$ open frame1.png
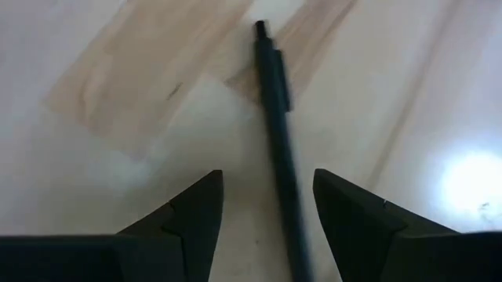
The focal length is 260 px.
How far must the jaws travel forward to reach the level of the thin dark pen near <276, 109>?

0.017 m

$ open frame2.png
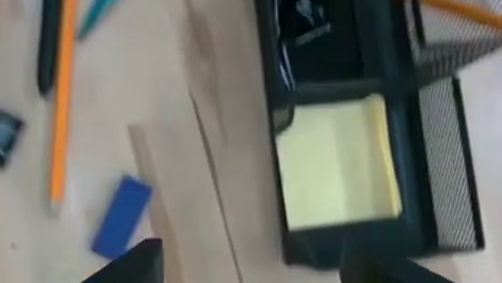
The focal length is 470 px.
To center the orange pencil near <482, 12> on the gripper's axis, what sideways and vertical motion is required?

Right: 0.121 m and up: 0.054 m

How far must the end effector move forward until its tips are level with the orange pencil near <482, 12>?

0.154 m

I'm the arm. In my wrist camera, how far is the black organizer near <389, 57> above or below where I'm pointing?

Up: 0.024 m

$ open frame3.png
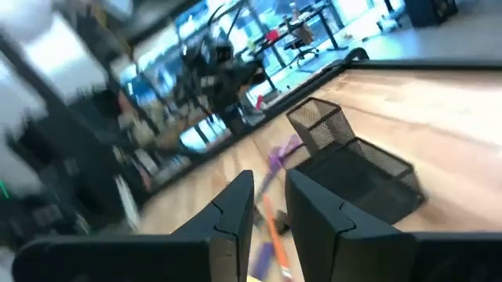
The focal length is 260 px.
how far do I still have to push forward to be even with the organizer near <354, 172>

0.222 m

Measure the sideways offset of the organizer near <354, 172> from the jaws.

Right: 0.134 m

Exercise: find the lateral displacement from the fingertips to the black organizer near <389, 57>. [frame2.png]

Right: 0.103 m

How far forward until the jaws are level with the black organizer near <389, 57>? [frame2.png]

0.229 m

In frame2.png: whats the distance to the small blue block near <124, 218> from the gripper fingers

0.184 m

